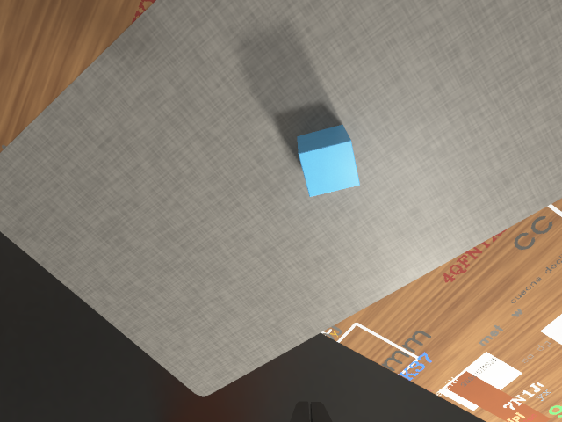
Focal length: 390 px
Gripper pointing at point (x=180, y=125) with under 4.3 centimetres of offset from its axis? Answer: No
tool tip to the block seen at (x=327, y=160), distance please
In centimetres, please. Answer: 17.7 centimetres
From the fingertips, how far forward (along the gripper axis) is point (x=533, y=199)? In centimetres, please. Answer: 21.8 centimetres
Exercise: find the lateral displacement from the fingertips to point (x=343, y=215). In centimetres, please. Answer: 4.4 centimetres right
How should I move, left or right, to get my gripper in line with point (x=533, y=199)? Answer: Right
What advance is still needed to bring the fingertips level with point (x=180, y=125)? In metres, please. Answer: 0.221 metres
